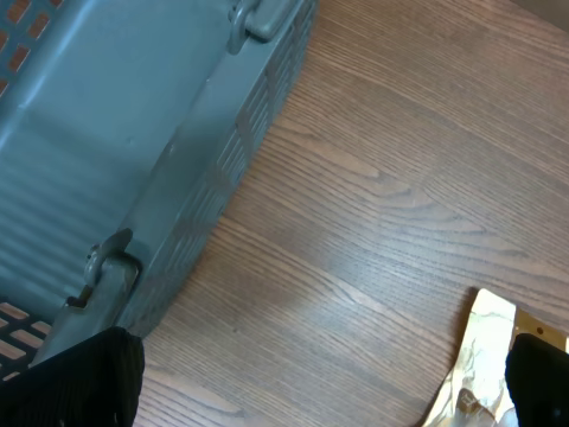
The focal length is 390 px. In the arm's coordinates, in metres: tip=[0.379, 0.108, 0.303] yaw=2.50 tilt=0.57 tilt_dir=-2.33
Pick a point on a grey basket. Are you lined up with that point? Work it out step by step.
Grey basket: pixel (113, 96)
Spot straight below the gripper: (296, 277)
Offset right in the image ~ -0.193 m
Offset up in the image ~ 0.183 m
Image right, in the arm's axes = (cos(yaw), sin(yaw)) = (cos(2.50), sin(2.50)) = (-0.801, 0.598)
Image up, in the arm's axes = (-sin(yaw), cos(yaw)) = (-0.598, -0.801)
Move = offset right * image right + offset up * image up = -0.193 * (-0.801, 0.598) + 0.183 * (-0.598, -0.801) = (0.045, -0.262) m
Goal = tip + move = (0.379, 0.108) + (0.045, -0.262) = (0.424, -0.154) m
Length of the move = sqrt(0.045**2 + (-0.262)**2) = 0.266 m
Lined up (within 0.02 m)? 0.266 >= 0.02, so no
